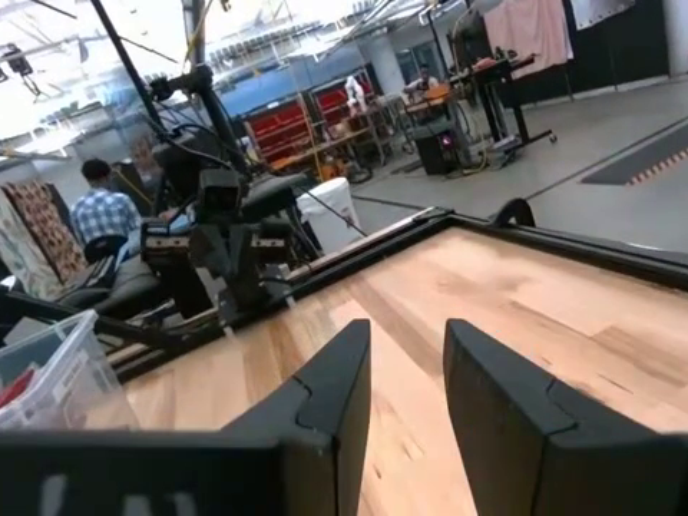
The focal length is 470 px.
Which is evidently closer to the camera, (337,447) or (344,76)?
(337,447)

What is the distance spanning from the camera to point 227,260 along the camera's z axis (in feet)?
1.872

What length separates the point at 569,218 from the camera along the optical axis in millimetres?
2967

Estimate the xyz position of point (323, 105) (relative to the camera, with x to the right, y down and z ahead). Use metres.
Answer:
(-0.247, -1.848, 5.624)

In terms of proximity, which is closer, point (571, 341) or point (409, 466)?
point (409, 466)

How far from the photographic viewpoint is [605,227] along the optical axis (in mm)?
2667

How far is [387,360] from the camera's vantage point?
0.467 meters

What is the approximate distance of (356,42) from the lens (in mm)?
5549

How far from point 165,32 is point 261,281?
4.660m

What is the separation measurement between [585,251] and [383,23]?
575.0 cm

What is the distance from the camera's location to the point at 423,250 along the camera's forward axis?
0.737 meters

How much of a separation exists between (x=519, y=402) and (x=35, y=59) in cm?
612.8

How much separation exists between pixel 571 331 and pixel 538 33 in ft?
18.317

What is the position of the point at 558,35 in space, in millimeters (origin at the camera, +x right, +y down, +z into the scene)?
(2367, -2463, 4995)

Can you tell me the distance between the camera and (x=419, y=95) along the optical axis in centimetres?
554.4

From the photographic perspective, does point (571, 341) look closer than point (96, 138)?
Yes

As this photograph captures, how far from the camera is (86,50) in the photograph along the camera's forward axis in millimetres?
4979
